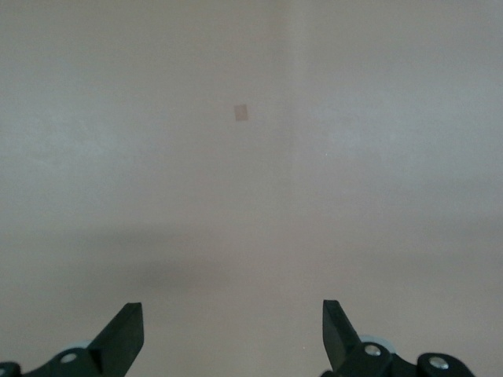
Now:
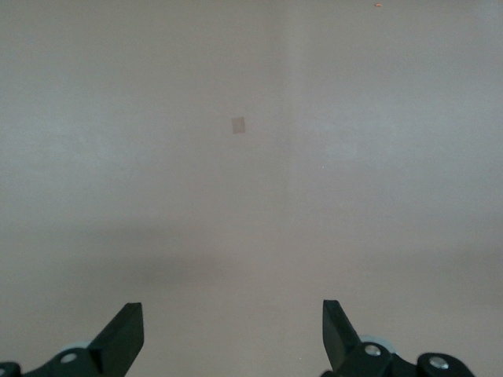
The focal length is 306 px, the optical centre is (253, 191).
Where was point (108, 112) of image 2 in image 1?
[110, 100]
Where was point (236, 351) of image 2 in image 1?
[240, 340]
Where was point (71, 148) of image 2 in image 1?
[73, 136]
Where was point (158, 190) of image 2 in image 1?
[160, 178]
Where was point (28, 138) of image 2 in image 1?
[30, 127]
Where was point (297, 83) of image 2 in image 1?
[299, 70]
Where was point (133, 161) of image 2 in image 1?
[135, 149]
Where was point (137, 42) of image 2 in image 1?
[139, 30]
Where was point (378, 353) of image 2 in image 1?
on the gripper
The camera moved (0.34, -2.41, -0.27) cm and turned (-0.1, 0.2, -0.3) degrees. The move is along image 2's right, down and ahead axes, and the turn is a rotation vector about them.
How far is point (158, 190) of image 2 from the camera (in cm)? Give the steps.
Match in image 1: (160, 178)
Lens distortion: small
With the camera's turn undone = (160, 178) rotated by (0.1, -0.2, 0.3) degrees = (159, 177)
Parallax in y = 177 − 190 = -13 px
Pixels from centre = 177 − 191 = -14 px
Depth = (focal length × move down − pixels from centre × move ahead) ÷ parallax = (306 × (-2.41) − (-14) × (-0.27)) ÷ (-13) = (-737.46 − 3.78) ÷ (-13) = -741.24 ÷ (-13) = 57.0 cm
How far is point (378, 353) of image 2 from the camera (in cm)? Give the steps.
Match in image 1: it moves with the camera, so can't triangulate
Estimated depth ≈ 10.1 cm
